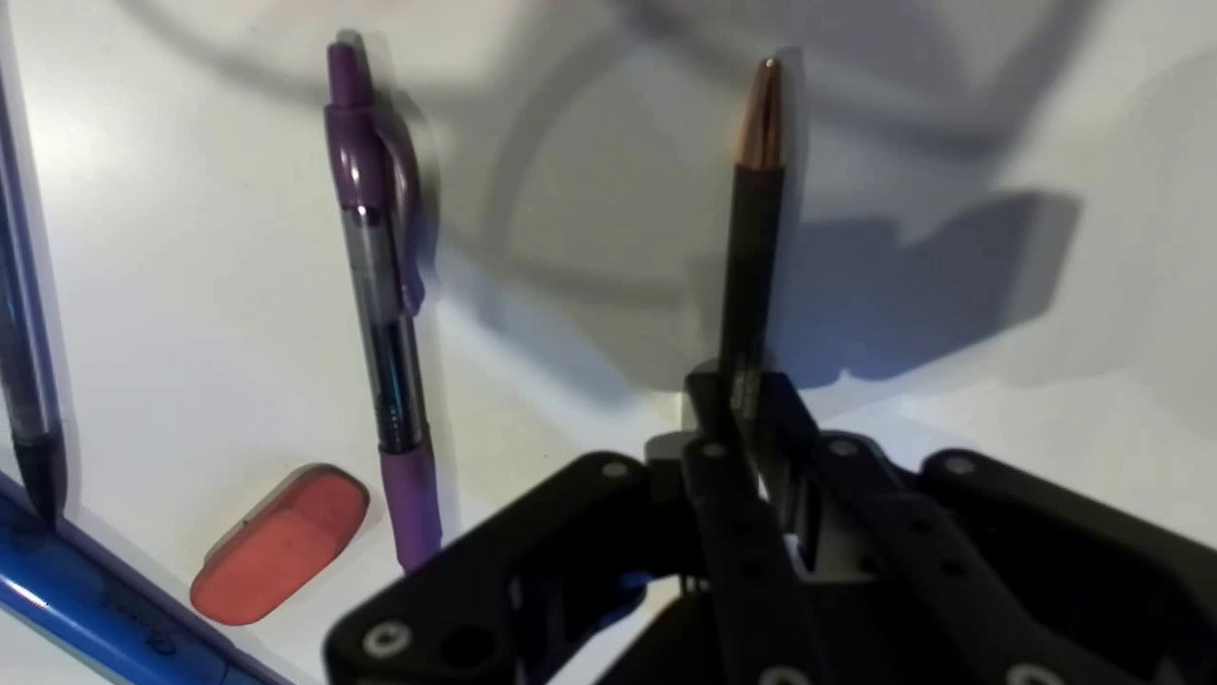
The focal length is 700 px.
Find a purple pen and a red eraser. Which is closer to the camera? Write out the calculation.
Purple pen: at (385, 324), depth ~ 15.9 cm
Red eraser: at (280, 542), depth ~ 18.6 cm
Compare the depths: 15.9 < 18.6
Closer to the camera: purple pen
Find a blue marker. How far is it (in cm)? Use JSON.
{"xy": [106, 600], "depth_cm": 19.3}
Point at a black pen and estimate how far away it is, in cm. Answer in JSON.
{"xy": [754, 257], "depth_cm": 15.4}
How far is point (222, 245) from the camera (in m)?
0.158
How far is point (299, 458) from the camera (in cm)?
18.6
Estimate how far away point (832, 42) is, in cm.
14.3
